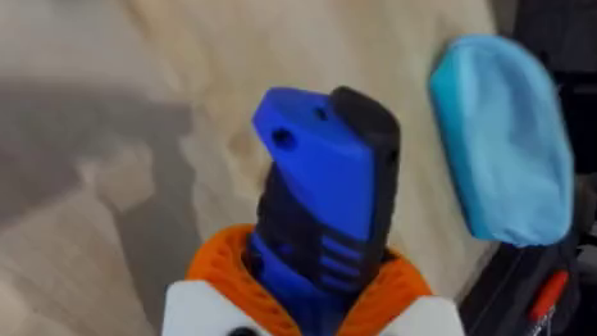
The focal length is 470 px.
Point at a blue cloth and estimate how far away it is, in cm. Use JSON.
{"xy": [493, 94], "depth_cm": 39.7}
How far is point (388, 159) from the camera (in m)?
0.14
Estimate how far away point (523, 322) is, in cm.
51.7
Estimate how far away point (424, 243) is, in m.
0.47
